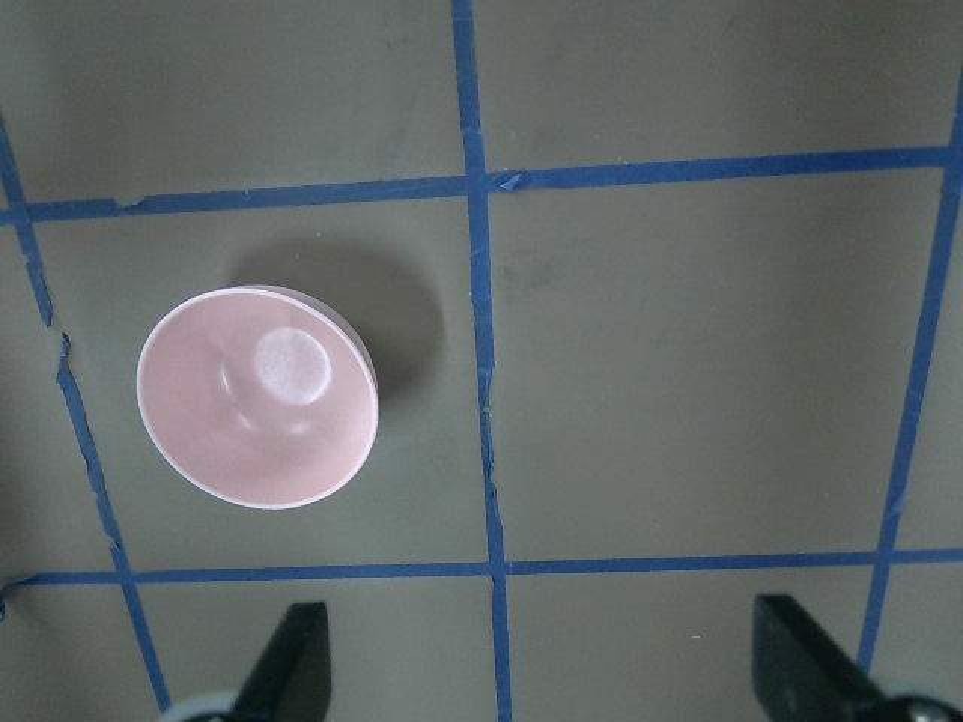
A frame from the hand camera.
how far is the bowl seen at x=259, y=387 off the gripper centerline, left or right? Roughly 14.1 centimeters left for the bowl seen at x=259, y=387.
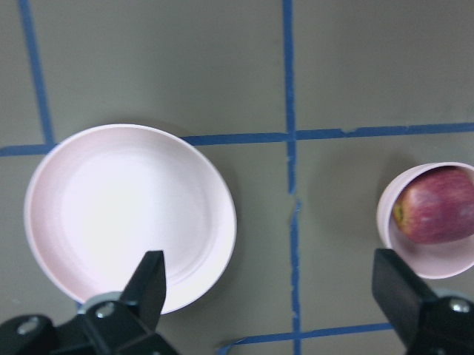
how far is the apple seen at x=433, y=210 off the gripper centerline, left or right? Roughly 15.7 centimeters right for the apple seen at x=433, y=210.
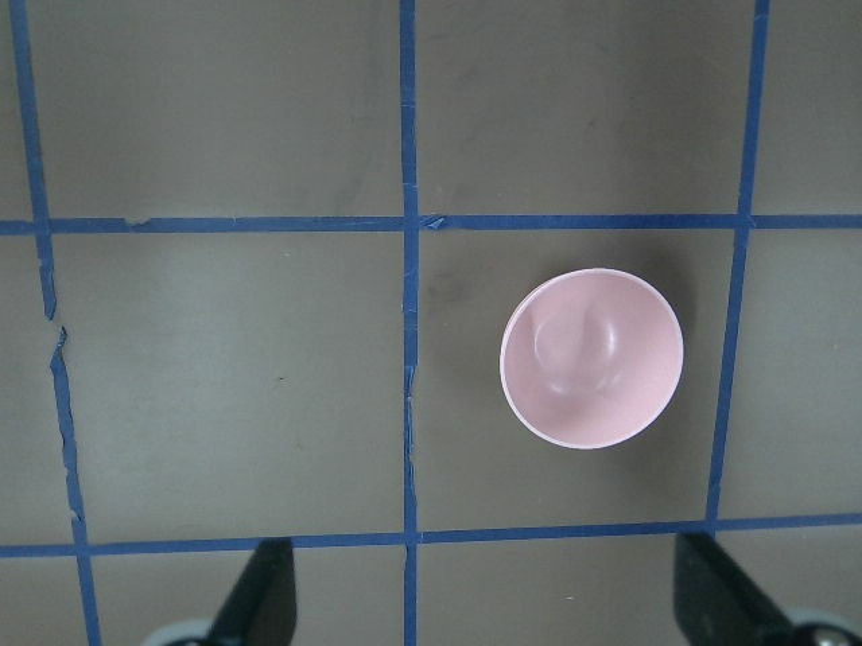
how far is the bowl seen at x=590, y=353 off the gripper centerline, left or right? Roughly 9.8 centimeters right for the bowl seen at x=590, y=353.
